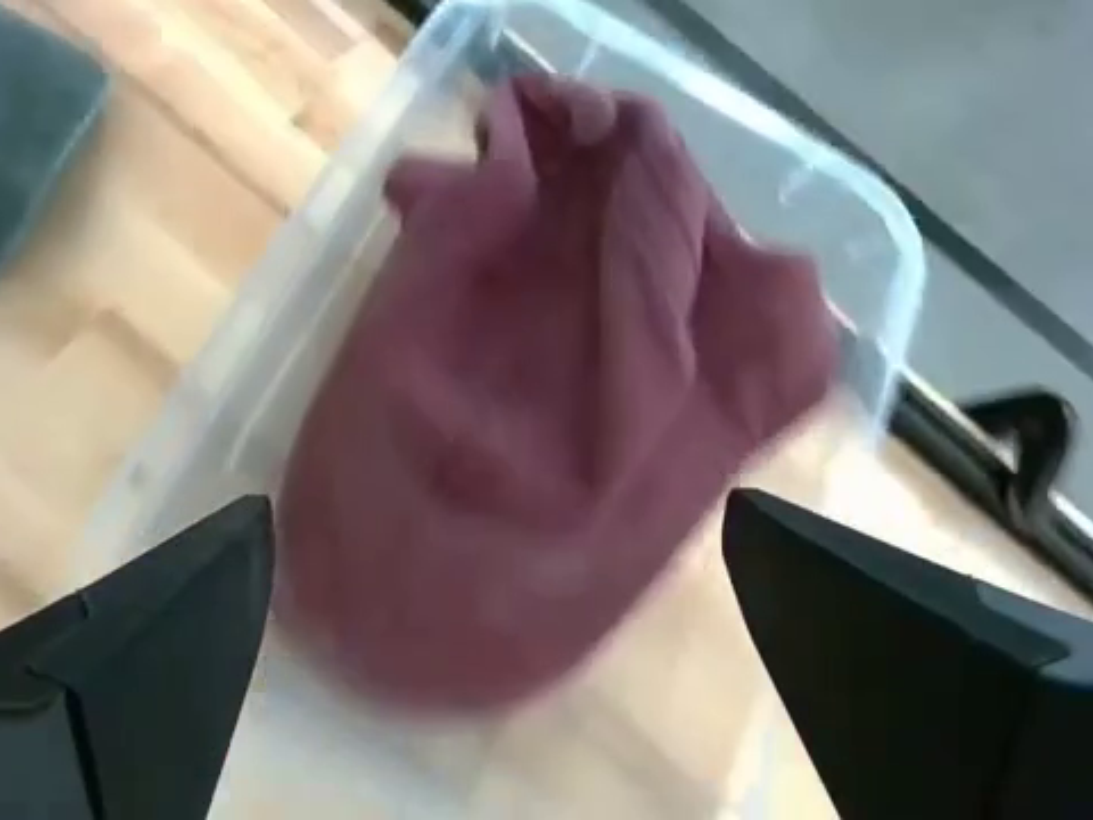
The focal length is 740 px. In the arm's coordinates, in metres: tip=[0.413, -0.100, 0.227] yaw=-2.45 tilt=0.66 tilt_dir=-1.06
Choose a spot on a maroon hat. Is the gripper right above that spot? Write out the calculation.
Maroon hat: at (552, 433)
Going straight down, the gripper lands at: (421, 580)
Offset right in the picture ≈ 0.042 m
Offset up in the picture ≈ 0.047 m
Picture right, in the arm's axes = (cos(yaw), sin(yaw)) = (cos(-2.45), sin(-2.45)) = (-0.770, -0.638)
Picture up, in the arm's axes = (-sin(yaw), cos(yaw)) = (0.638, -0.770)
Move = offset right * picture right + offset up * picture up = 0.042 * (-0.770, -0.638) + 0.047 * (0.638, -0.770) = (-0.002, -0.063) m
Goal = tip + move = (0.413, -0.100) + (-0.002, -0.063) = (0.411, -0.163) m
Distance to move = sqrt((-0.002)^2 + (-0.063)^2) = 0.063 m
Lined up (within 0.02 m)? 0.063 >= 0.02, so no
